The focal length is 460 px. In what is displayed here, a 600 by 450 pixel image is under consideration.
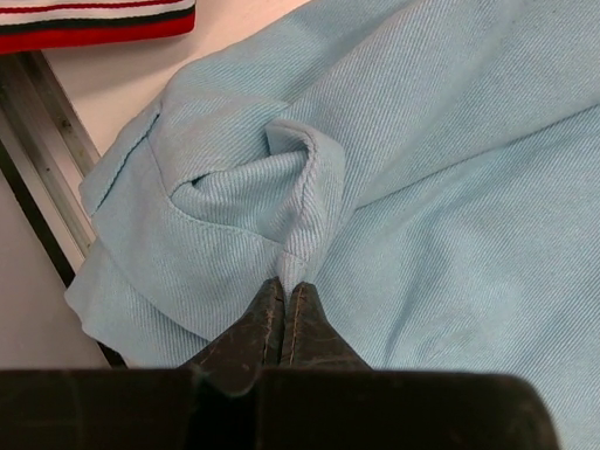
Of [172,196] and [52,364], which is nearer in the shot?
[172,196]

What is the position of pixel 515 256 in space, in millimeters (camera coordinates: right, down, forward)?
(102, 15, 215)

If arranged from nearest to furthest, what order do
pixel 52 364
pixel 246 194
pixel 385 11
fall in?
pixel 246 194 < pixel 385 11 < pixel 52 364

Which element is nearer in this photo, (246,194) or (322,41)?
(246,194)

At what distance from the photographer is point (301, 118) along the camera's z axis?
7.31 inches

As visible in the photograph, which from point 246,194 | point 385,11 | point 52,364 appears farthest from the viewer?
point 52,364

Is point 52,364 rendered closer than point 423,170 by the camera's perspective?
No

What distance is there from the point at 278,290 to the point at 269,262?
38 millimetres

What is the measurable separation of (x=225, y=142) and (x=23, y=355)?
0.155 metres

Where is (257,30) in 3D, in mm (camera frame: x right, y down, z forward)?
(-20, -94, 226)

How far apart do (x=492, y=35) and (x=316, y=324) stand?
14.4 centimetres

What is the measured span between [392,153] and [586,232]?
108 mm

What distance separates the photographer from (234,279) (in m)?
0.179

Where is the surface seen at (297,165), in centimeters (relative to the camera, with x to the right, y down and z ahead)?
(-0.1, -2.2, 17.0)

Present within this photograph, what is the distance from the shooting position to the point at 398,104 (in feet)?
0.573

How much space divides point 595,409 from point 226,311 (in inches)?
7.16

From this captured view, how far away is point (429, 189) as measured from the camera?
21.4 cm

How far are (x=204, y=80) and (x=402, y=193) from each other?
0.339 ft

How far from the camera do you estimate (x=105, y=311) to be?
0.686 ft

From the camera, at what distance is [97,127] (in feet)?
0.769

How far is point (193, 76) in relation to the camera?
8.15 inches

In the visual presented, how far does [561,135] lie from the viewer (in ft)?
0.697

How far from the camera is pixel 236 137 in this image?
0.187 meters
